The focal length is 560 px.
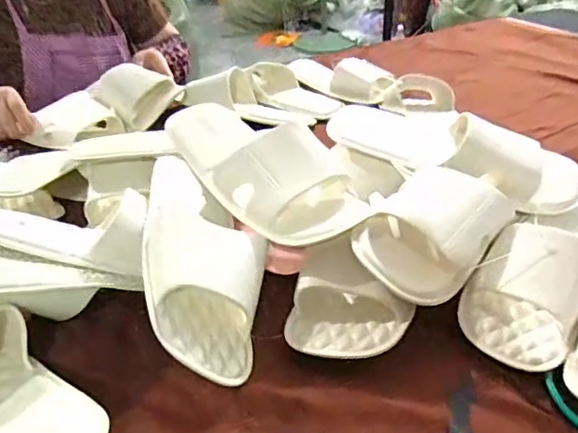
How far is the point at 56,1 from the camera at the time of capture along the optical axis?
102.6 cm

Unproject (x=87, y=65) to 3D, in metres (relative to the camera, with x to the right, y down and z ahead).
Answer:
(-0.381, -0.286, 1.057)

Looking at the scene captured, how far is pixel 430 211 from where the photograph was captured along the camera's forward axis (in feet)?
1.788

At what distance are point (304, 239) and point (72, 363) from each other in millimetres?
235

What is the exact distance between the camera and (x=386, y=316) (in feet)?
1.646

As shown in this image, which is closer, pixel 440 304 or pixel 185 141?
pixel 440 304

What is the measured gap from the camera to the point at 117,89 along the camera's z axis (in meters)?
0.859

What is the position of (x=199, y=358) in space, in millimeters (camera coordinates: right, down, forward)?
(-71, 113, 445)

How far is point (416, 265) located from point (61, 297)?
0.321 metres

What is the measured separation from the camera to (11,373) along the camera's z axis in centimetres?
46.1

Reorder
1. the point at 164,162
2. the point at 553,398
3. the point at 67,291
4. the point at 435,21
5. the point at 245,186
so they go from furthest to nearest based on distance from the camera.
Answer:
the point at 435,21, the point at 164,162, the point at 245,186, the point at 67,291, the point at 553,398

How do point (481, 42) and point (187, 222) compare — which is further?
point (481, 42)

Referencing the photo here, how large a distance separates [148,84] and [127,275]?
1.476 ft

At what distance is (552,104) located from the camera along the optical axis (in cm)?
96.9

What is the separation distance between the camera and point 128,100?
0.856m

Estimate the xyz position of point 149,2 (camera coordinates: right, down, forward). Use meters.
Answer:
(-0.283, -0.435, 1.138)

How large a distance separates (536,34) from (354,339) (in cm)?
99.8

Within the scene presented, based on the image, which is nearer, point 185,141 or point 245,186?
point 245,186

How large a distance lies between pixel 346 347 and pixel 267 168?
7.34 inches

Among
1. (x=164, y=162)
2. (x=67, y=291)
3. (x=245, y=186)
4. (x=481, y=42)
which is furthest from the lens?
(x=481, y=42)

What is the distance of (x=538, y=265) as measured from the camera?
473 millimetres

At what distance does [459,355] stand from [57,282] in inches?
13.85

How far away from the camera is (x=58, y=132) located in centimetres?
82.1
